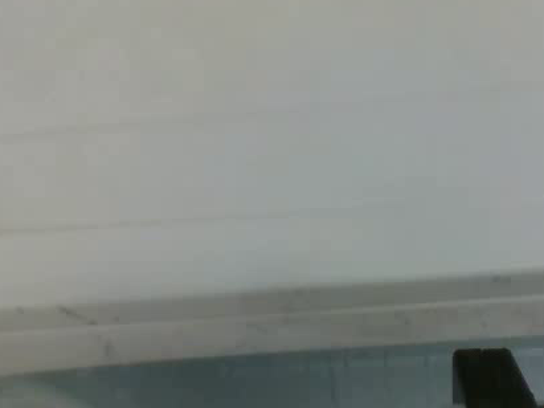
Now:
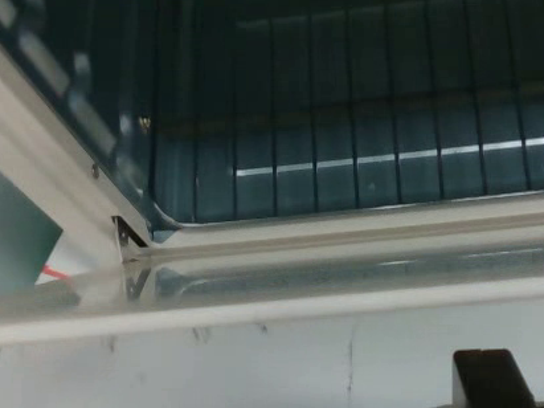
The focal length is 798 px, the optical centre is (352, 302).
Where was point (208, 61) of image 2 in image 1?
hidden
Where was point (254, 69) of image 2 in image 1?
hidden
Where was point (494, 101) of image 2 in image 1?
hidden
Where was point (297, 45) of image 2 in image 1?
hidden
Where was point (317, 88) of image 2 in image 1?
hidden
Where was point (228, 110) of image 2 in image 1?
hidden
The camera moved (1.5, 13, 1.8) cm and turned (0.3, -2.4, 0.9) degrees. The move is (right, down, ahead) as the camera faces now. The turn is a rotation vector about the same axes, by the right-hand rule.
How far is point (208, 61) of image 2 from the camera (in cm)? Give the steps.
Same point in image 1: hidden, so can't triangulate
Estimated depth: about 53.5 cm
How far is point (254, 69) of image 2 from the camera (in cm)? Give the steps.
Same point in image 1: hidden, so can't triangulate
Estimated depth: about 53.1 cm
